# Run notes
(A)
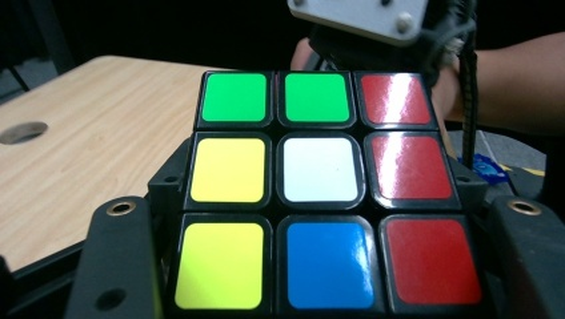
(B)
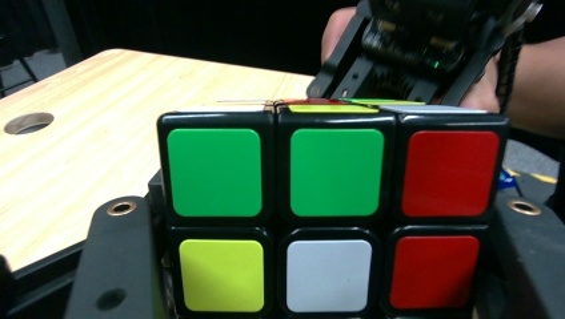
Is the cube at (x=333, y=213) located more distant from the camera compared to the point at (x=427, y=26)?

No.

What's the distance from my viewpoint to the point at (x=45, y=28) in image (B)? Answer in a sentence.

I'd estimate 71.5 inches.

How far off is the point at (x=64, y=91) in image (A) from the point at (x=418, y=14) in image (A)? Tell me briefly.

Close to 20.1 inches.

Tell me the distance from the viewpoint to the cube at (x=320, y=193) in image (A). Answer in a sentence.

It's 2.9 inches away.

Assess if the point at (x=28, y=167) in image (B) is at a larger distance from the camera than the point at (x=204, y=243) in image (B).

Yes.

